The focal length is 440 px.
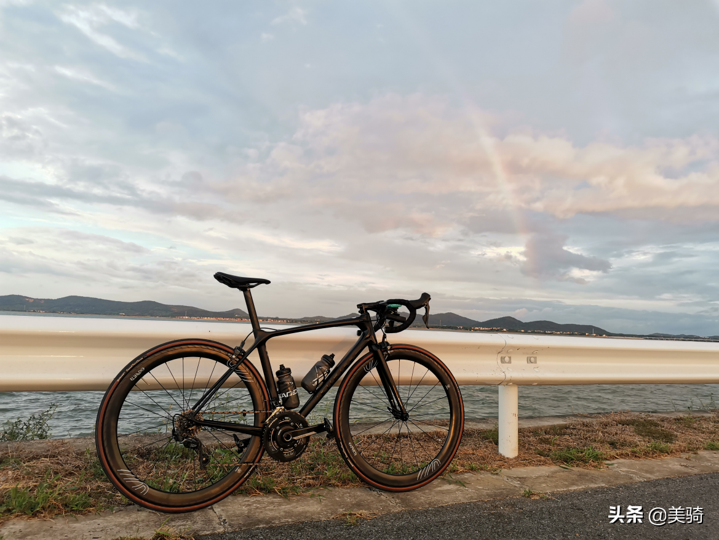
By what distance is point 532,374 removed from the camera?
3727 millimetres

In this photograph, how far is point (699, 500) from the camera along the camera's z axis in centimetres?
294

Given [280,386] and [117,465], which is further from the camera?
[280,386]

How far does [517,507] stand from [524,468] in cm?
82

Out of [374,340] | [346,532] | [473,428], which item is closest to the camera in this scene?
[346,532]

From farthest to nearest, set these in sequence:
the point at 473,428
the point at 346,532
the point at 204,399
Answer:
the point at 473,428, the point at 204,399, the point at 346,532

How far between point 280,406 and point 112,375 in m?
1.09

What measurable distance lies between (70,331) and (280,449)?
1.51 m

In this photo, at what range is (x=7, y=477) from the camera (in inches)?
104

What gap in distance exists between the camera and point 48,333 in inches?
108

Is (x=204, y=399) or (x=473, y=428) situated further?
(x=473, y=428)

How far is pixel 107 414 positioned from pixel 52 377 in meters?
0.55

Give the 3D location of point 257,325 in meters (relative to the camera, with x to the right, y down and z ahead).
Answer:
(-0.69, 0.38, 2.99)

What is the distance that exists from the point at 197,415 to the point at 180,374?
0.39 meters

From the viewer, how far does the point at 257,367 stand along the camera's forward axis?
10.6 ft

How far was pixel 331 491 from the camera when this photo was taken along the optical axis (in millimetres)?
2821

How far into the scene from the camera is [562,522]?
2519 millimetres

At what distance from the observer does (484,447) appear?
384cm

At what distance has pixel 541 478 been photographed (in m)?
3.23

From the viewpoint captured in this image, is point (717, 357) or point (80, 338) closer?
point (80, 338)

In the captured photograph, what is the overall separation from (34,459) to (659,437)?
18.0ft

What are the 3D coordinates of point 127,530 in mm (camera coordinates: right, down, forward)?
(-1168, 1310, 2230)

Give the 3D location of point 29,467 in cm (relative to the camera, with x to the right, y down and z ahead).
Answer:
(-207, 124, 279)
